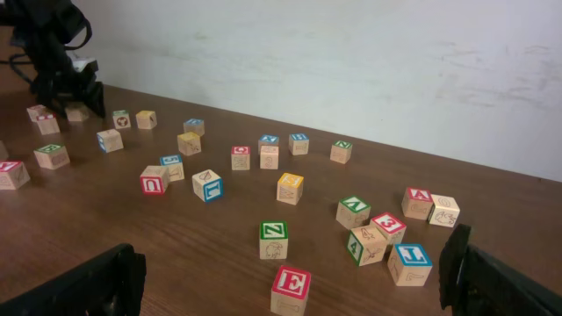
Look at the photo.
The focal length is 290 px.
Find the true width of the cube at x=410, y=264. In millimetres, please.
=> Around 43 mm
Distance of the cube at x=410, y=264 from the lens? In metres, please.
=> Around 0.283 m
